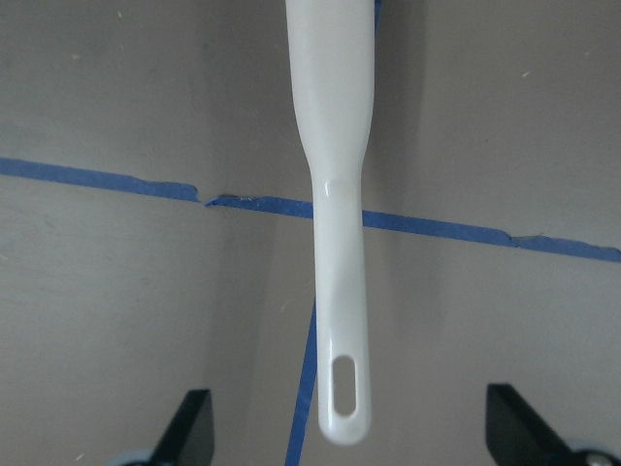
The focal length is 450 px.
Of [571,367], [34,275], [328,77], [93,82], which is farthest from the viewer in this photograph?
[571,367]

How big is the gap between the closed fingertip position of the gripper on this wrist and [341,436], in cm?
5.8

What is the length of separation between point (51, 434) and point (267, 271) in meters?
0.191

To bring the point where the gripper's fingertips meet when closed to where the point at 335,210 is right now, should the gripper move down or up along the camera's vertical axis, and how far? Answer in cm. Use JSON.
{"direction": "up", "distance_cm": 6.9}

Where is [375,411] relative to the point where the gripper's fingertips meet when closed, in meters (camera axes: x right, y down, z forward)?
(0.031, 0.062, 0.145)

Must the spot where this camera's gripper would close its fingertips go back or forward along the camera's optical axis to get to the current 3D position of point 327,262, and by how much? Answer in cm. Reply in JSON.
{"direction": "forward", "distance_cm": 4.8}

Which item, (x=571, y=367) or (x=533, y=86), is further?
(x=571, y=367)

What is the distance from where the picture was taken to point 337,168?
20.9 cm

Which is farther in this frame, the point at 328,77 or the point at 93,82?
the point at 93,82

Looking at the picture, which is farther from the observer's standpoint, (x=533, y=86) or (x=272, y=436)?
(x=272, y=436)

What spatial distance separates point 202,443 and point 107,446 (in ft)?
0.736

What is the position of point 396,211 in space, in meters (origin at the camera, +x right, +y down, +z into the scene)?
(0.051, -0.014, 0.269)

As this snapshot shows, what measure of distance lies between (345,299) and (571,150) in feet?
0.545

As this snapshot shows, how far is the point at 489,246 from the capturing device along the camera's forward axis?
276 mm

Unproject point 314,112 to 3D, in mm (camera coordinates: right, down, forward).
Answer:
(1, -56, 205)

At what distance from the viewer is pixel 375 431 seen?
1.018 ft

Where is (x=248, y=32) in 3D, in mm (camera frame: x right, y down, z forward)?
(-34, -109, 242)

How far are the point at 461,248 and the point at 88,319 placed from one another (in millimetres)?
237

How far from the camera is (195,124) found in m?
0.254

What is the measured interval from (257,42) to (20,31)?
0.417 ft

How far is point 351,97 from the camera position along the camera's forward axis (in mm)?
206

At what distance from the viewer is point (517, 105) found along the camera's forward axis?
254mm

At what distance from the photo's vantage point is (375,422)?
0.308 meters

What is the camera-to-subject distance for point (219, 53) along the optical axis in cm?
24.5

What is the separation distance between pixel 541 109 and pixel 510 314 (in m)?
0.127

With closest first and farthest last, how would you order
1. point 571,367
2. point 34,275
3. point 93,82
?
point 93,82, point 34,275, point 571,367

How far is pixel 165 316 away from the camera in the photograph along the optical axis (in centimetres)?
28.5
